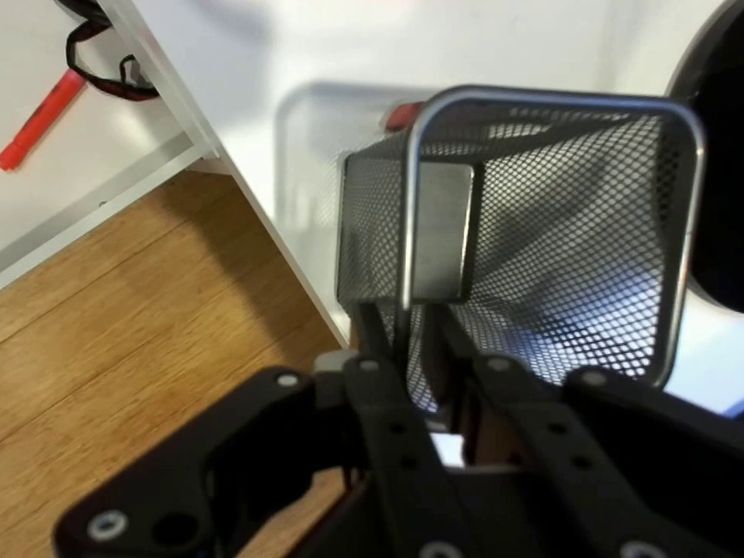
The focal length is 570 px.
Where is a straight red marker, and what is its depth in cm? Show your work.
Position in the image: (67, 87)
Endpoints: (1, 169), (78, 74)
Apparent span = √((78 - 1)² + (169 - 74)²) = 122 px
Actual span ≈ 12.2 cm
Depth = focal length · actual span / apparent span = 570 · 12.2 / 122 = 57.0 cm
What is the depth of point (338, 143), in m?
0.267
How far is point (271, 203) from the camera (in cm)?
26.5
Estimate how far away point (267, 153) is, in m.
0.259
